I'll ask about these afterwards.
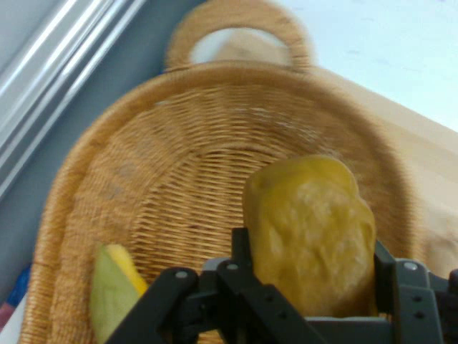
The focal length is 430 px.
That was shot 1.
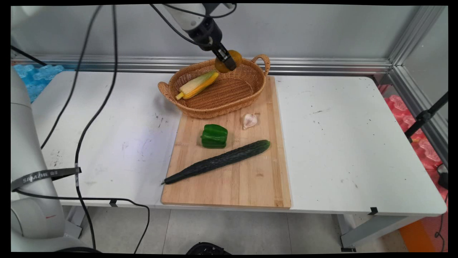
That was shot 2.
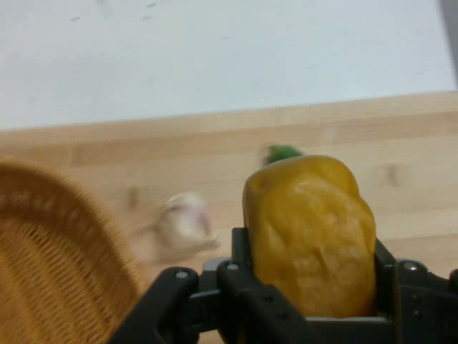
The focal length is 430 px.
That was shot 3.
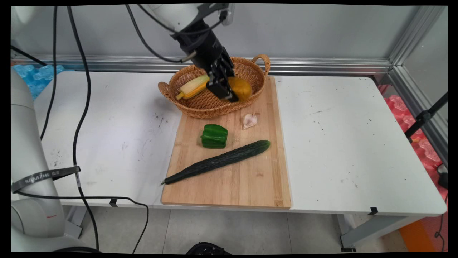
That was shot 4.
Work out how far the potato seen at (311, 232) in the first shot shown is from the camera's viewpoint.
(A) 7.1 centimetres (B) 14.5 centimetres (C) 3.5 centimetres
(B) 14.5 centimetres
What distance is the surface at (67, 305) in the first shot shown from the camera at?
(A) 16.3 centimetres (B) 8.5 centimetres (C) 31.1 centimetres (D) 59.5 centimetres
(C) 31.1 centimetres
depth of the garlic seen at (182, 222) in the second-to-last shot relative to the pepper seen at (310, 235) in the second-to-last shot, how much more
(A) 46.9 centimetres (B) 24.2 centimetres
(B) 24.2 centimetres
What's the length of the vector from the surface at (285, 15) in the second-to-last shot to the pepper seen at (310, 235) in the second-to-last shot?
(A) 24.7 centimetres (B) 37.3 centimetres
(B) 37.3 centimetres
